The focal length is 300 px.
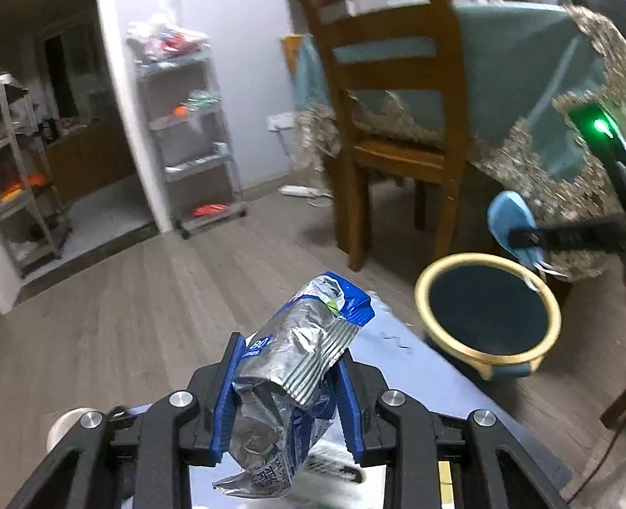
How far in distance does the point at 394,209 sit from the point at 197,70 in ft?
3.67

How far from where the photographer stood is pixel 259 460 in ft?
0.34

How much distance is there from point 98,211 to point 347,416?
276.7cm

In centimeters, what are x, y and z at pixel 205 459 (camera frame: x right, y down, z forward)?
(-2.5, 5.0, 5.8)

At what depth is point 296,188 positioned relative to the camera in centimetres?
163.6

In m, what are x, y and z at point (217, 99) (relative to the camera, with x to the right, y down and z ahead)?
(-0.404, -0.689, 1.169)

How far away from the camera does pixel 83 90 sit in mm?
2433

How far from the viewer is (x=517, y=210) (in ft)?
0.75

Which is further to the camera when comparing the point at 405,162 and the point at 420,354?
the point at 405,162

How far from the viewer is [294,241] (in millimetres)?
1192

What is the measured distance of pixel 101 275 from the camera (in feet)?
3.85

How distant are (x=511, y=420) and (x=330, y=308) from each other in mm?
337

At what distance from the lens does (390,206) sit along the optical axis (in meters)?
1.37

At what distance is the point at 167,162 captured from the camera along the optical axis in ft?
4.20

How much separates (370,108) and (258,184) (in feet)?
3.52

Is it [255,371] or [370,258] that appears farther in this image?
[370,258]

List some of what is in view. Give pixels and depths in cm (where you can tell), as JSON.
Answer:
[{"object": "mask", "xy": [509, 222], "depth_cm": 24.1}, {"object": "lace-edged cloth", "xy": [525, 70]}, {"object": "white cup", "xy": [64, 424]}, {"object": "wooden chair", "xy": [389, 109], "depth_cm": 63.9}, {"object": "blue cloth", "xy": [419, 371], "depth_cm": 37.1}]

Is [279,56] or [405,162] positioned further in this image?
[279,56]
